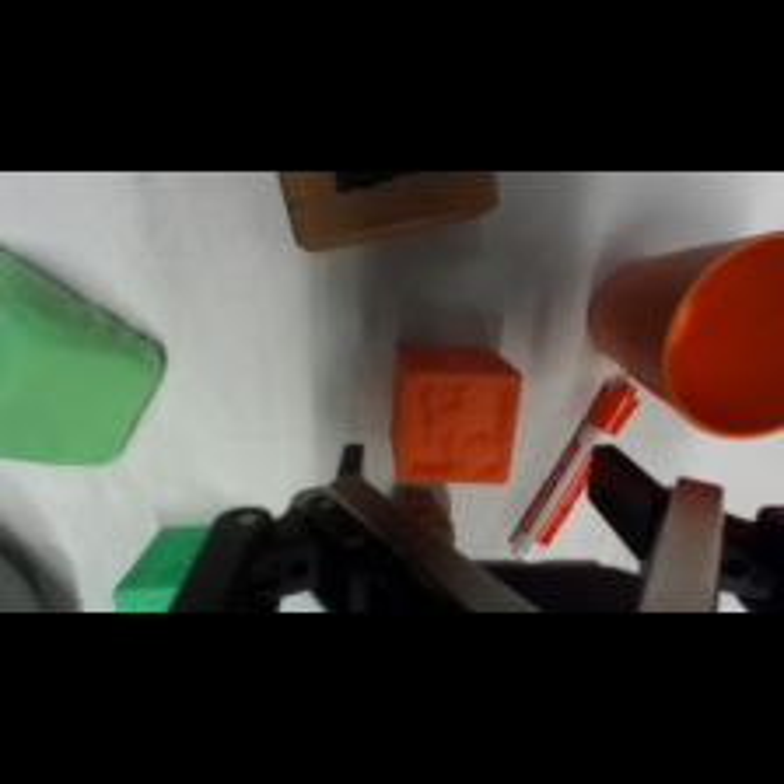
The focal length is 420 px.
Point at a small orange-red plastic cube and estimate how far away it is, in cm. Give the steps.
Location: (456, 411)
Edges: (393, 416), (516, 416)
Size in the image = 516 - 393 = 123 px
Actual size ≈ 5.7 cm
Distance = focal length * actual size / size in the image = 420 * 5.7 / 123 = 19.5 cm
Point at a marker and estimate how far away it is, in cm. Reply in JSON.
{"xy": [617, 404], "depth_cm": 23.9}
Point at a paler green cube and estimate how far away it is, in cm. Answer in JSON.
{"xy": [75, 386], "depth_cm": 20.0}
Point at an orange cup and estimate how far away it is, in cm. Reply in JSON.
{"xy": [701, 327], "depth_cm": 22.8}
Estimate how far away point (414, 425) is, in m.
0.20
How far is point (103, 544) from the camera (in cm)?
26.3
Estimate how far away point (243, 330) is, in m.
0.23
